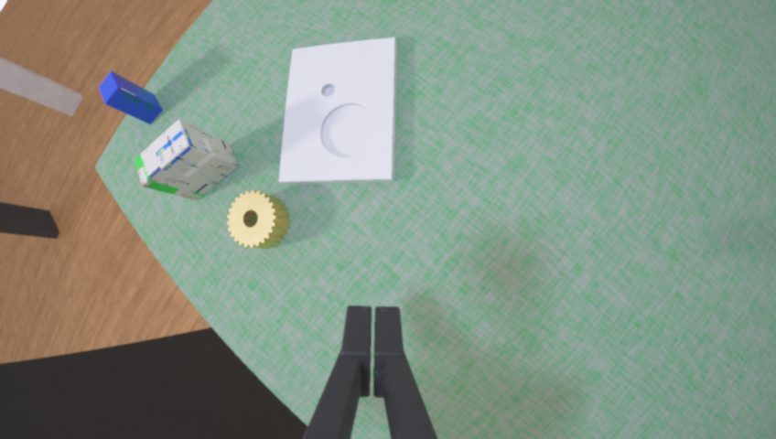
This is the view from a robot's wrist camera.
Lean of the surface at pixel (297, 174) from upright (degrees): 90
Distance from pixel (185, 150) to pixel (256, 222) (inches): 2.8
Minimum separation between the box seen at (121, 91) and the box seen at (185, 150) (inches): 3.0
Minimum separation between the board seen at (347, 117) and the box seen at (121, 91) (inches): 5.2
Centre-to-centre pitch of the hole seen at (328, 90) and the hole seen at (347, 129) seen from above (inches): 1.4
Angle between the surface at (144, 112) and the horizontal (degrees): 90
